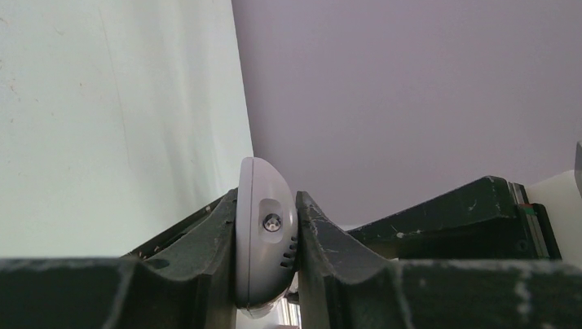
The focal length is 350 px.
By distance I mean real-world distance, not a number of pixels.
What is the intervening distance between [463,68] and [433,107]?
0.095 meters

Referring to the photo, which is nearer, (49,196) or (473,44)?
(49,196)

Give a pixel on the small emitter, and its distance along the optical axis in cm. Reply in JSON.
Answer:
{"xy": [272, 222], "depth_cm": 10.5}

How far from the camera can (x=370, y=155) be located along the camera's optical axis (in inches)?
31.85

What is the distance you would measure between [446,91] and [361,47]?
0.662 ft

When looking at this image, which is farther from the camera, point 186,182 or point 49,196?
point 186,182

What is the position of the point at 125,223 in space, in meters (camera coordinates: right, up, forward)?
(-0.193, -0.069, 0.399)

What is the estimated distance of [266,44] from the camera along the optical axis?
81.6 centimetres

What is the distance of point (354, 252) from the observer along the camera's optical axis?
0.281ft

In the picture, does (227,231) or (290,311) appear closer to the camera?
(227,231)

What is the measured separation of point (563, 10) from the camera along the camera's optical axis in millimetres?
672

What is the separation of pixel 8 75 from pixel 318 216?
0.309 metres

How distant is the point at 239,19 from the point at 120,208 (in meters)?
0.586

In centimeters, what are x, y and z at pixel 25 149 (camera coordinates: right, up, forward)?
(-22.9, 1.3, 28.9)

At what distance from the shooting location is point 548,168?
0.729 meters

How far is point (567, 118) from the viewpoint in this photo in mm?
704

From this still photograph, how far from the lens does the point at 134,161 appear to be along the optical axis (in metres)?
0.423

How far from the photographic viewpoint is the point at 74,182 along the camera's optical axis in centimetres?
33.6
